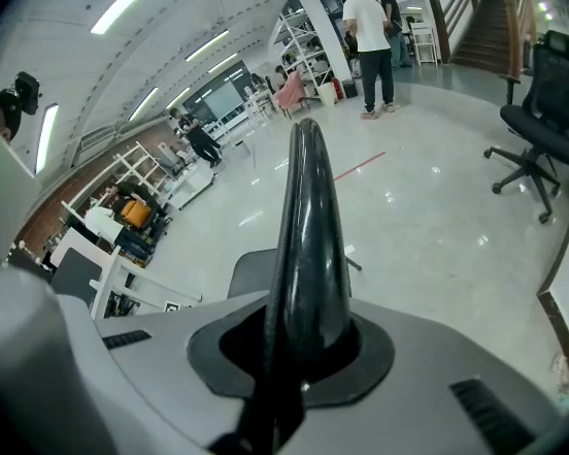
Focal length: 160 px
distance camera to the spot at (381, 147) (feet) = 4
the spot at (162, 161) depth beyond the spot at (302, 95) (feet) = 4
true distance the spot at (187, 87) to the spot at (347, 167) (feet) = 18
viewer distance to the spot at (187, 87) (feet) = 11
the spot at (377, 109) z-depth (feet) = 5
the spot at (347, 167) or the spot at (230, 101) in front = spot at (347, 167)
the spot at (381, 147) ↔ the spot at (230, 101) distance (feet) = 16
